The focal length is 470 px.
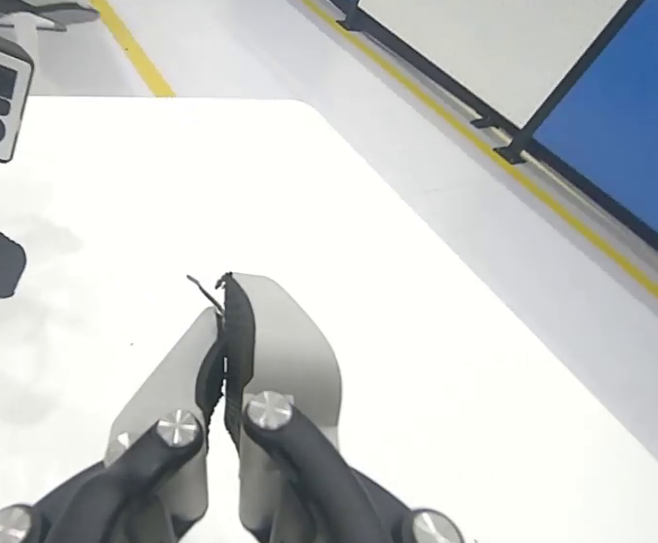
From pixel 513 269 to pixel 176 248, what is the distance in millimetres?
1621

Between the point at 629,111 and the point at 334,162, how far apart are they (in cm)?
198.2

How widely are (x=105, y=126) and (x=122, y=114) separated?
3.4 cm

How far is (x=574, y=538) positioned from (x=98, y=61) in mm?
2057

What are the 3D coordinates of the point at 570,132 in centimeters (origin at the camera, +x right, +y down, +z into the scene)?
(101.6, -58.7, 226.8)

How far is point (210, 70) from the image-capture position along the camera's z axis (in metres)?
1.982

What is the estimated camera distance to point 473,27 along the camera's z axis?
2469mm

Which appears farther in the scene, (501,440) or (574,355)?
(574,355)

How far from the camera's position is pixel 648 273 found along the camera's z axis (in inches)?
81.61

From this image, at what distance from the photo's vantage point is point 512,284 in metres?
1.737

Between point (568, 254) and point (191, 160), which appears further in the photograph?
point (568, 254)

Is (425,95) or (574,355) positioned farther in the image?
(425,95)

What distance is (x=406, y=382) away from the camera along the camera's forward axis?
38.5 cm

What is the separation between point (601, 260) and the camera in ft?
6.661

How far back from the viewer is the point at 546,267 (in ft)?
6.158

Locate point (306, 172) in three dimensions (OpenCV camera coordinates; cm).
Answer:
(-2.9, -11.5, 54.2)

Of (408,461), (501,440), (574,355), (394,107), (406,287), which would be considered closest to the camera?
(408,461)

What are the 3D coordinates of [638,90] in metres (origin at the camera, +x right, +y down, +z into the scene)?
(1.160, -0.684, 2.093)

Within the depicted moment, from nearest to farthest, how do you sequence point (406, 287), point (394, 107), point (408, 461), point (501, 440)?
point (408, 461) < point (501, 440) < point (406, 287) < point (394, 107)

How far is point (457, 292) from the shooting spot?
19.53 inches

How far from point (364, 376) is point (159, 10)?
2451 mm

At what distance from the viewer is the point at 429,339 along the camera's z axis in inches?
16.99

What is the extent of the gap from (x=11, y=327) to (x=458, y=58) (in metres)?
2.667
